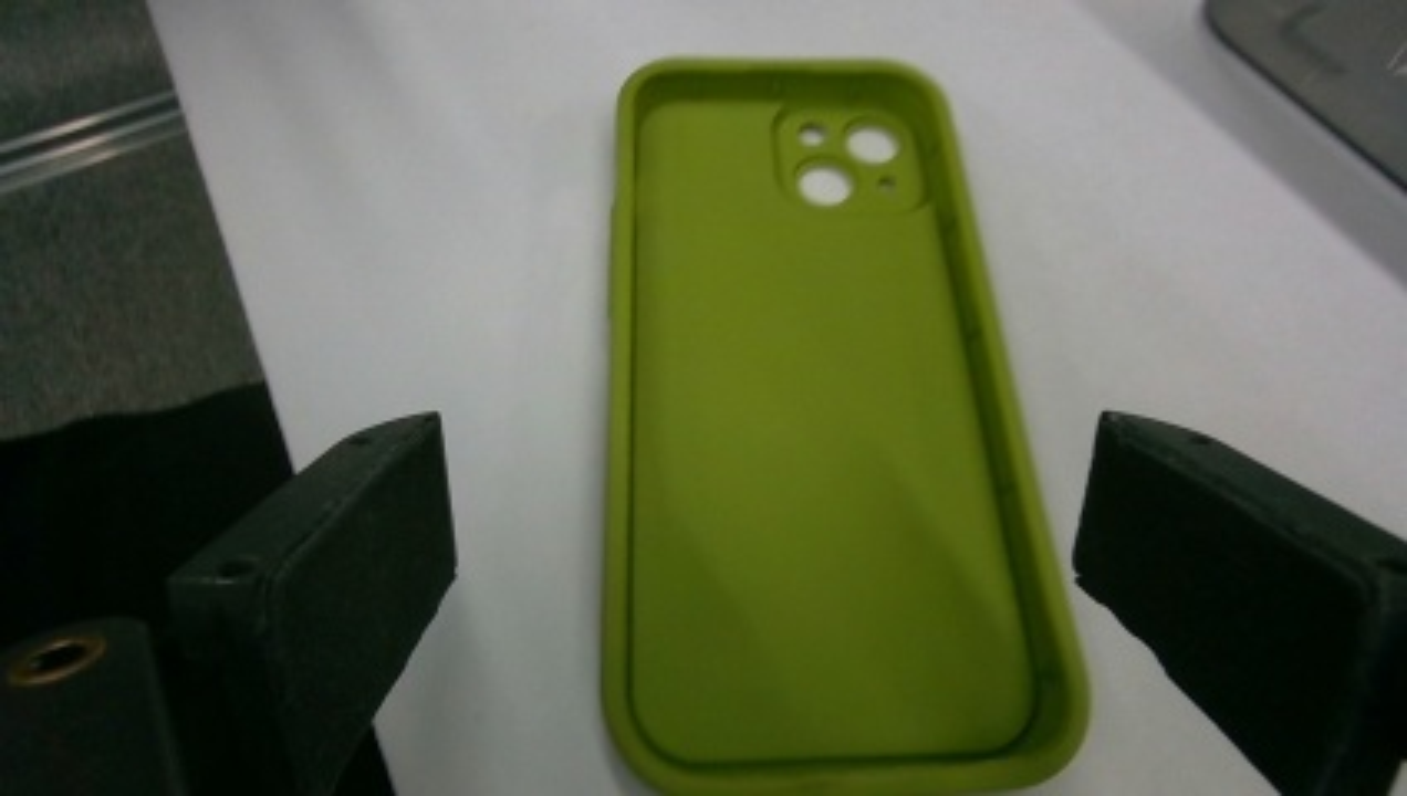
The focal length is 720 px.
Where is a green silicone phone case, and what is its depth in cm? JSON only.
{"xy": [831, 449], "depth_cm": 14.2}
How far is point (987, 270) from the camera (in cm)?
16.2
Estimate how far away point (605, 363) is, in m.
0.150
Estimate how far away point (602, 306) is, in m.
0.156
